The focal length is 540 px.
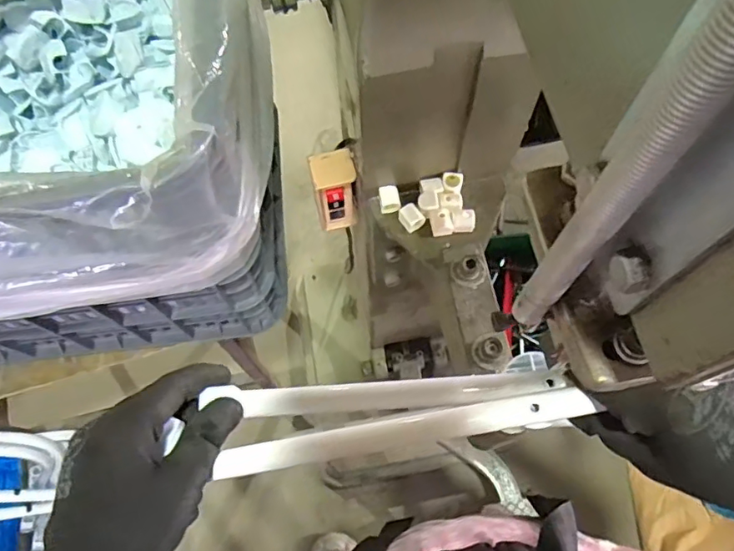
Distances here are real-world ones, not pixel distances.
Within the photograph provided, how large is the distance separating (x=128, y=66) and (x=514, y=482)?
1.024 m

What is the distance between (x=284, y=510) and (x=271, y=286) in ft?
2.650

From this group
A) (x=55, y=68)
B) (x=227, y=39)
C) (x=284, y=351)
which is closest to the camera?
(x=227, y=39)

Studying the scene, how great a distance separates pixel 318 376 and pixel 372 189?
82.8 cm

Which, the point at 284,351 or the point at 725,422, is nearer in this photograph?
the point at 725,422

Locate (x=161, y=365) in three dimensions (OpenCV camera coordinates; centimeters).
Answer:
(-55.6, 24.3, 147.9)

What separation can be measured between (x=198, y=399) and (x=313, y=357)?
1.027m

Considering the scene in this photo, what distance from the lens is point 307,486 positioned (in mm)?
1309

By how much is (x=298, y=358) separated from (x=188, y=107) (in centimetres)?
111.9

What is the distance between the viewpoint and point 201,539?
50.87 inches

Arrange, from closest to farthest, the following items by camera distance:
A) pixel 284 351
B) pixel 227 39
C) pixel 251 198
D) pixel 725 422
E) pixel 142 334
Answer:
pixel 725 422
pixel 227 39
pixel 251 198
pixel 142 334
pixel 284 351

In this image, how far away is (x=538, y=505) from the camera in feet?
3.777

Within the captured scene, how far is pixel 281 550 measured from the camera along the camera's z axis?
4.113 feet

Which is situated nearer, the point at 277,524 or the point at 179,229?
the point at 179,229

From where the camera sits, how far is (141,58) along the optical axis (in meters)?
0.618

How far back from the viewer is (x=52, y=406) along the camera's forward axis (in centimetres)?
133.9

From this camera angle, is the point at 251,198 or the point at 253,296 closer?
the point at 251,198

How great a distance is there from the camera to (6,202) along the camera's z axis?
389 mm

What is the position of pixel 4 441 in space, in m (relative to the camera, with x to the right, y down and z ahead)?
(-0.575, 0.263, 0.870)

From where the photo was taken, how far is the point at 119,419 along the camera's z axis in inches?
11.34

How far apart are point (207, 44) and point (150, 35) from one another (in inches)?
9.64

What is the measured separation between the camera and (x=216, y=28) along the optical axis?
443mm

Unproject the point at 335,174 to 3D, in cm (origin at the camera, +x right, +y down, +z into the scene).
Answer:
(-3.5, -11.4, 62.1)
